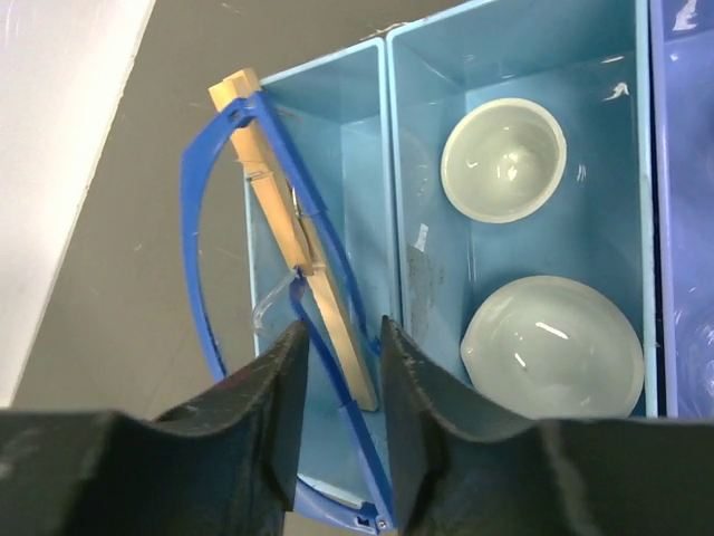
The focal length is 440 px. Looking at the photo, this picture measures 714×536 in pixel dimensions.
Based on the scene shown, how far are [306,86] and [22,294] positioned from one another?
0.46 metres

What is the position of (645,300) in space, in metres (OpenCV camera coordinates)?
(0.076, 0.008, 0.113)

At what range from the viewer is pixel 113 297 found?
0.39 metres

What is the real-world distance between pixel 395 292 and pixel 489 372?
0.203 ft

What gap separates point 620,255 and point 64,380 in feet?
1.69

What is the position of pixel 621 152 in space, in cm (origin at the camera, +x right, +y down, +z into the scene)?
(10.5, -4.7, 17.1)

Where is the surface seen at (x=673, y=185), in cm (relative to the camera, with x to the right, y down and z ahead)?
(12.0, -3.2, 16.3)

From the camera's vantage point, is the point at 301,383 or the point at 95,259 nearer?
the point at 301,383

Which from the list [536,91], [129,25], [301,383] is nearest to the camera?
[301,383]

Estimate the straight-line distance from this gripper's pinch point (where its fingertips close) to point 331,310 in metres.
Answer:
0.06

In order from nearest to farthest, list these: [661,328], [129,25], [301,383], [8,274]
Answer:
[661,328]
[301,383]
[129,25]
[8,274]

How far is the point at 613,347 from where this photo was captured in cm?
15.6

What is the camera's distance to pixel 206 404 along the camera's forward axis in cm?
8.0

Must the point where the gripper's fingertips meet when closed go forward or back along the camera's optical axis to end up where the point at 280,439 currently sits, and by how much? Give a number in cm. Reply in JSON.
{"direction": "back", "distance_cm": 5.0}

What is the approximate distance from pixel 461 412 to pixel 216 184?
0.887ft

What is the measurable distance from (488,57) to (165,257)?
0.28 meters

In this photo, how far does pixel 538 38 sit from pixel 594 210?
0.07 metres

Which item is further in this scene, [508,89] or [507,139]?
[508,89]

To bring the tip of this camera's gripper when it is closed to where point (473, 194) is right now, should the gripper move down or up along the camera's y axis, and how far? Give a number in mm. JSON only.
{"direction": "up", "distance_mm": 50}

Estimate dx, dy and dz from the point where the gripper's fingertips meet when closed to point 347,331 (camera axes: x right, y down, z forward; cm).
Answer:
(-0.1, 0.9, 6.4)

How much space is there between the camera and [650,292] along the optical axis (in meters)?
0.11

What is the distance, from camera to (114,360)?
0.40m

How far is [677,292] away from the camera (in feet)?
0.55

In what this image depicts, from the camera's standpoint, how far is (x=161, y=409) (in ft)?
1.19

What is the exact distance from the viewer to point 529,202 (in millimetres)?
160

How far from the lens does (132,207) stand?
36.3 centimetres

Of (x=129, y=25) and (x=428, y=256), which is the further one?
(x=129, y=25)
